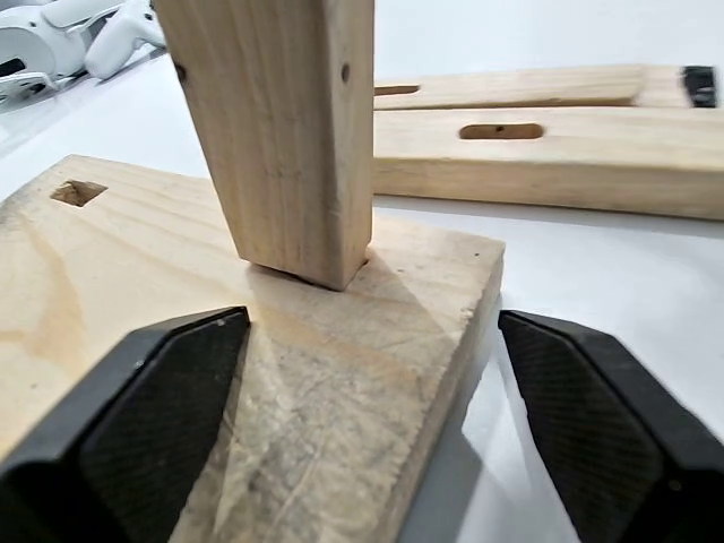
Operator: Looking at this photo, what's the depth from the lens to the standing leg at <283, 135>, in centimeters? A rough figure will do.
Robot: Looks like 7cm.
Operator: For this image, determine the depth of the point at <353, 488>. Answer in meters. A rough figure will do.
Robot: Depth: 0.07m.
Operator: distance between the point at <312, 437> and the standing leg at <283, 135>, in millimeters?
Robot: Best guess: 65mm.
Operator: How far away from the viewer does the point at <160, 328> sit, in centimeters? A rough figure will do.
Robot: That's 7cm.
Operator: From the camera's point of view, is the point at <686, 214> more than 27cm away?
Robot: nope
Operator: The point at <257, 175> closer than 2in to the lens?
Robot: nope
